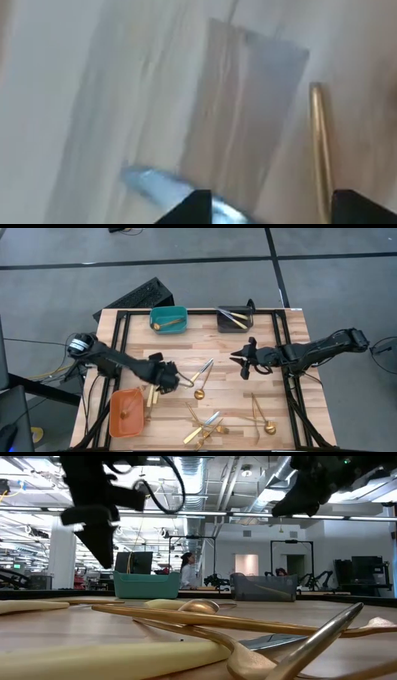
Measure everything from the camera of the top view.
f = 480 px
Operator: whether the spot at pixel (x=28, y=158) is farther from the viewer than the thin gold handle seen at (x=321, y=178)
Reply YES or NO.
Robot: YES
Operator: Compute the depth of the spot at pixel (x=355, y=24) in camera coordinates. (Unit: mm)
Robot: 167mm
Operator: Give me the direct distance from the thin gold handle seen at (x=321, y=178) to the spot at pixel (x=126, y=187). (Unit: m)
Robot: 0.080m
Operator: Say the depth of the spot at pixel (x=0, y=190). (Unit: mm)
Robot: 225mm
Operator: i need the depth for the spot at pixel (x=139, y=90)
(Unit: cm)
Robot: 19.8cm
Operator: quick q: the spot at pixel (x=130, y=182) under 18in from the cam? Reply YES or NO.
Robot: YES
